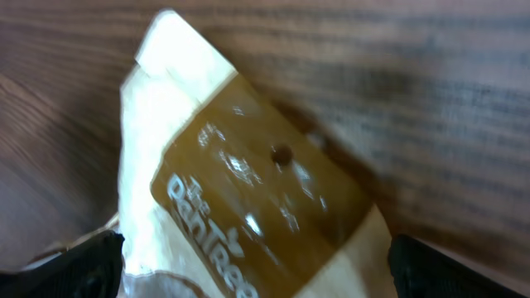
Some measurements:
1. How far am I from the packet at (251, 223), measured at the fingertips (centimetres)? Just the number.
0.9
